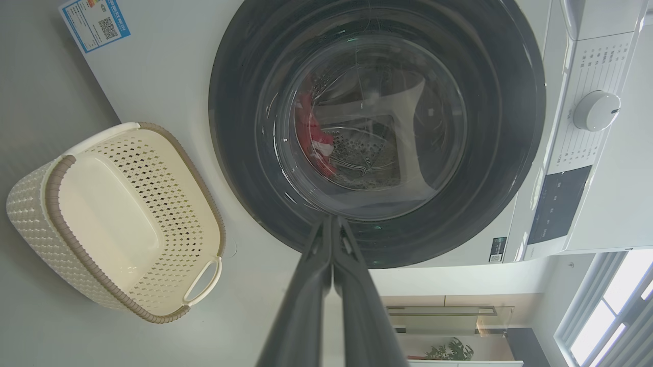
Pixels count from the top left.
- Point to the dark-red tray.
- not in this picture
- Estimate the camera's range to the spot at column 270, row 153.
- 39.3 centimetres
